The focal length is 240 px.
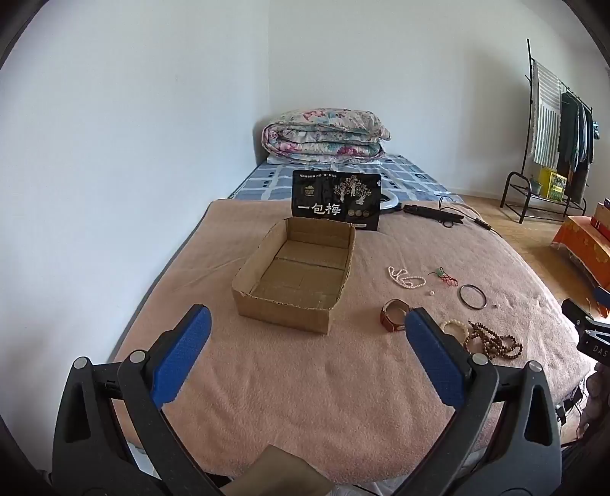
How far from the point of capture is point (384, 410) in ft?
0.754

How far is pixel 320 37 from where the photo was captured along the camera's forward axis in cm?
125.4

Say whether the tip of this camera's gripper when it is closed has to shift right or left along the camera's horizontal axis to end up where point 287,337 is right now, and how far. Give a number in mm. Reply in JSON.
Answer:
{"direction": "left", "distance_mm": 27}

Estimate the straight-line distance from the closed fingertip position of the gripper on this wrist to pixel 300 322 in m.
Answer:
0.222

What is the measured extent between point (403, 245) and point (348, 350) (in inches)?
13.03

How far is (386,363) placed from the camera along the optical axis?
292 millimetres

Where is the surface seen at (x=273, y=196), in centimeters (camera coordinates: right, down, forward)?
(-11.7, -16.4, 86.7)

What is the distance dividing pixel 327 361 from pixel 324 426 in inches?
3.93

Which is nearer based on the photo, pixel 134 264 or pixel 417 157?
pixel 134 264

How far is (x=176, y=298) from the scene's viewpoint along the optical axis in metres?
0.405

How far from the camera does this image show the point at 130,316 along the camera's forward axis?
14.21 inches

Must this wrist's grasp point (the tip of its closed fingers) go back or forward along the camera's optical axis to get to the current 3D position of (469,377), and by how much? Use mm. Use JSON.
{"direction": "back", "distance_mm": 74}

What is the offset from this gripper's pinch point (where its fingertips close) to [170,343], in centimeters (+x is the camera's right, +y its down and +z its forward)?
(-5.3, 0.6, -5.4)

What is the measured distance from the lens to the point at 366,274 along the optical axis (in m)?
0.465

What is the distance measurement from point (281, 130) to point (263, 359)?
1197mm

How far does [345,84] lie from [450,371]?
1852 millimetres

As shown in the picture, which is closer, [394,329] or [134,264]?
[394,329]

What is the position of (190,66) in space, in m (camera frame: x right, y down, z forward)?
(-0.327, -0.494, 0.473)

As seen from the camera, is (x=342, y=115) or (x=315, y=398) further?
(x=342, y=115)

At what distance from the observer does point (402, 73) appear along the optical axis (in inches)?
53.57

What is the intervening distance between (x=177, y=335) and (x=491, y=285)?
57.4 centimetres

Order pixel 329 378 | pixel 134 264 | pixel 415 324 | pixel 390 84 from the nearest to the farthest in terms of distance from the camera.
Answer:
pixel 415 324, pixel 329 378, pixel 134 264, pixel 390 84

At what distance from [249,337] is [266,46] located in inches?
69.73

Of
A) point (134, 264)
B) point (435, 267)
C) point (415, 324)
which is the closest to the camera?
point (415, 324)

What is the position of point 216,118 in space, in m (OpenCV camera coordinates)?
(-0.319, -0.439, 0.723)

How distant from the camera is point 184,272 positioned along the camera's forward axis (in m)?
0.472

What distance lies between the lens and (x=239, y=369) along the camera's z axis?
0.291 metres
